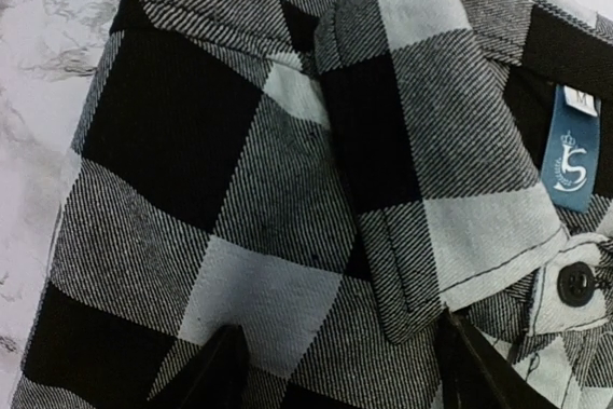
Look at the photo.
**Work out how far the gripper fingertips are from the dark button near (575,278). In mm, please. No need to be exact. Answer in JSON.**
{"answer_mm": 69}

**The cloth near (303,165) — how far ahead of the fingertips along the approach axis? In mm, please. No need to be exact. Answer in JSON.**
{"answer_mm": 24}

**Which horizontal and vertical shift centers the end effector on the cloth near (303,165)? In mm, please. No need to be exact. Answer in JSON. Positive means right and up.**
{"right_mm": -9, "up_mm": 43}

